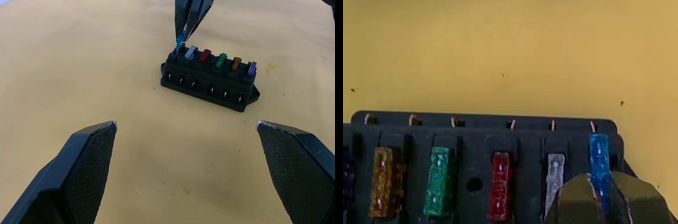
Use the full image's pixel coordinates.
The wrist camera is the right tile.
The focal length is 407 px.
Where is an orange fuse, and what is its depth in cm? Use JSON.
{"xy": [385, 183], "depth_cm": 11.9}
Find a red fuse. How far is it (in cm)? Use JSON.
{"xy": [500, 185], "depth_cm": 12.2}
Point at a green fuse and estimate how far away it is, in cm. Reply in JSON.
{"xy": [437, 183], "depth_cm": 12.0}
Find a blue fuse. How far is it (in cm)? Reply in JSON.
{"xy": [597, 154], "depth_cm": 11.2}
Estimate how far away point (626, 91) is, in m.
0.155
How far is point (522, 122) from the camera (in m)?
0.141
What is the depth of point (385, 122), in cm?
13.9
